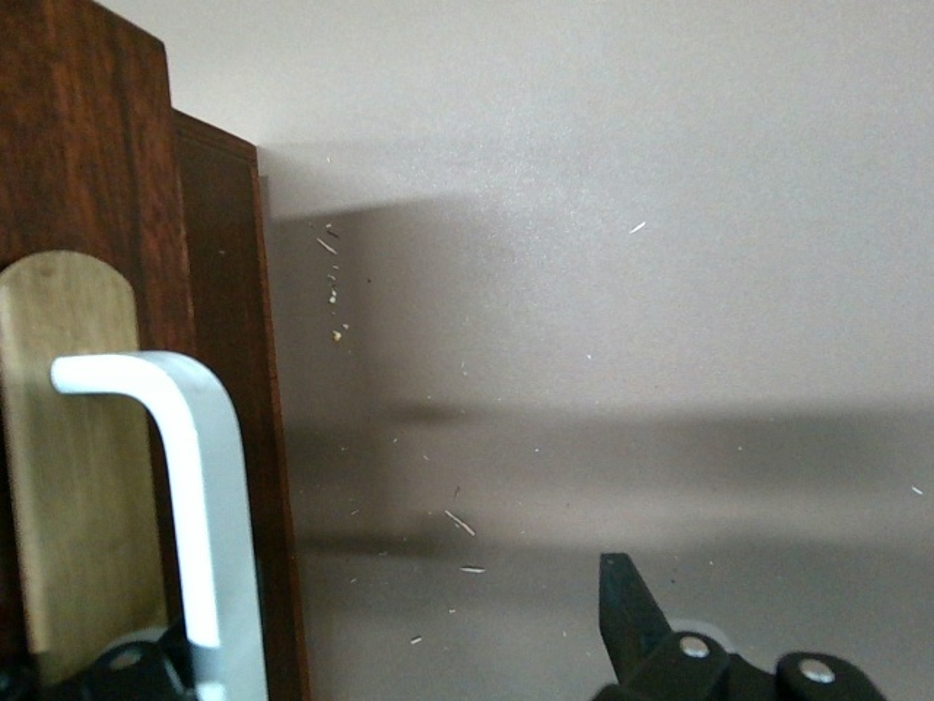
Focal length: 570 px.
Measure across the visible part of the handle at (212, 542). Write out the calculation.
Real span ≈ 6.7 cm
Opposite edges: (124, 354), (262, 649)
Apparent span = √((262 − 124)² + (649 − 354)²) = 326 px
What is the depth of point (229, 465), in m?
0.109
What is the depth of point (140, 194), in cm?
14.5
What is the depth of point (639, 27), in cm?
23.1
